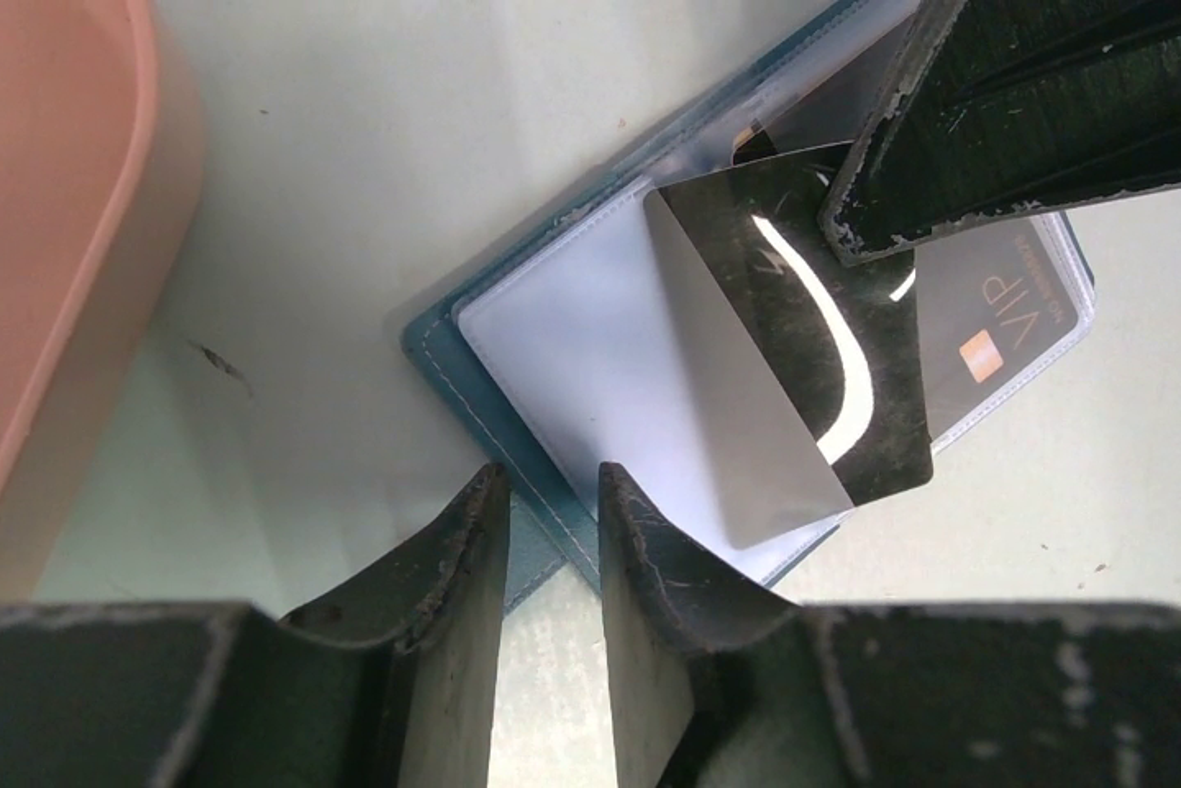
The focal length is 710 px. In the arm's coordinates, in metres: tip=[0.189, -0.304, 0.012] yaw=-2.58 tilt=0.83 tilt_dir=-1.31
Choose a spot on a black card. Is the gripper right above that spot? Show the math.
Black card: pixel (827, 316)
Spot straight below the gripper: (547, 478)
Offset right in the image: about 0.060 m
Offset up in the image: about 0.034 m
Image right, in the arm's axes = (cos(yaw), sin(yaw)) = (cos(-2.58), sin(-2.58)) = (-0.846, -0.533)
Image up, in the arm's axes = (-sin(yaw), cos(yaw)) = (0.533, -0.846)
Move = offset right * image right + offset up * image up = 0.060 * (-0.846, -0.533) + 0.034 * (0.533, -0.846) = (-0.033, -0.061) m
Target = tip + move = (0.189, -0.304) + (-0.033, -0.061) = (0.156, -0.365) m
Distance to move = sqrt((-0.033)^2 + (-0.061)^2) = 0.069 m
Lined up (within 0.02 m)? 0.069 >= 0.02, so no
